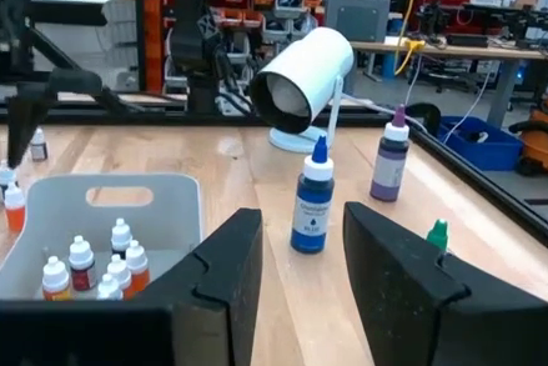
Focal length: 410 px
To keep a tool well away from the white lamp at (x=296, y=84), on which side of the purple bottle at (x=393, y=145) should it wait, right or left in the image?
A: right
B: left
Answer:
A
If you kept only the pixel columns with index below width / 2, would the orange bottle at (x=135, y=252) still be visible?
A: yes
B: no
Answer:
A
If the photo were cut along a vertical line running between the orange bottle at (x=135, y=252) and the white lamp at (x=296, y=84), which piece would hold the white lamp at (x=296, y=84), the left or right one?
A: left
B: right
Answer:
B
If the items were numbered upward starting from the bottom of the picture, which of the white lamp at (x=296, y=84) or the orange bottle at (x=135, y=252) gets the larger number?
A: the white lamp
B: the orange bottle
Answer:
A
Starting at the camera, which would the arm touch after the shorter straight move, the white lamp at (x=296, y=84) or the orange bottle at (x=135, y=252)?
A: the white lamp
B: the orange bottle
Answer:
B
